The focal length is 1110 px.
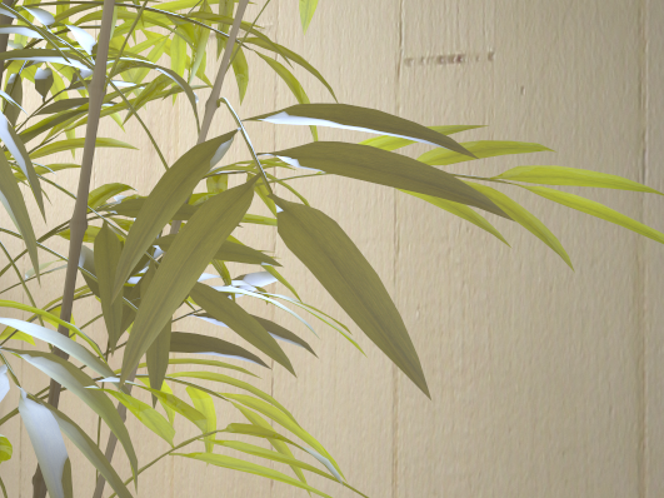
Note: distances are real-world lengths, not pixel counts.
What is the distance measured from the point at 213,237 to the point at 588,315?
58cm

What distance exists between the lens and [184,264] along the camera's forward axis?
0.47 m

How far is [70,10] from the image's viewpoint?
81 centimetres

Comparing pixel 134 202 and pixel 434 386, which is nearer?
pixel 134 202

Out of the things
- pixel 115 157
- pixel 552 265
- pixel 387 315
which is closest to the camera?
pixel 387 315

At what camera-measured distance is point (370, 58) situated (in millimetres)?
1149

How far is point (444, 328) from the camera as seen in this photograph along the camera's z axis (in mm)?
1102

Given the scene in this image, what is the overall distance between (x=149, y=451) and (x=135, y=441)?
31 millimetres

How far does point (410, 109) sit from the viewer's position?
112cm

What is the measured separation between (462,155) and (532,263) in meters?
0.39

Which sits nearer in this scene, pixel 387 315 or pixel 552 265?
pixel 387 315

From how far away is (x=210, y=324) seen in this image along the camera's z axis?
135cm

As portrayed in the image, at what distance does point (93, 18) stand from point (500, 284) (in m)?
0.45

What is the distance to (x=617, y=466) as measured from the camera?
3.23 feet

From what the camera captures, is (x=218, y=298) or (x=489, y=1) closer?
(x=218, y=298)

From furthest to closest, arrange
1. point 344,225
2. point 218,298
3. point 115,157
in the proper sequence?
point 115,157 > point 344,225 > point 218,298

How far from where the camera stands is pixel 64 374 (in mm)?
554

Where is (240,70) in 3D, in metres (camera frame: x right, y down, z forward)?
(-0.07, -0.14, 0.89)

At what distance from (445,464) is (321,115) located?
2.10 ft

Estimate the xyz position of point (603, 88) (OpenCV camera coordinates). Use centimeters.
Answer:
(23, -14, 97)

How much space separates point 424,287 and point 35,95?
0.77m

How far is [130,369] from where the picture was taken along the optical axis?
460 millimetres

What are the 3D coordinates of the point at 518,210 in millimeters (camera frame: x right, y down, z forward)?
(117, -25, 712)
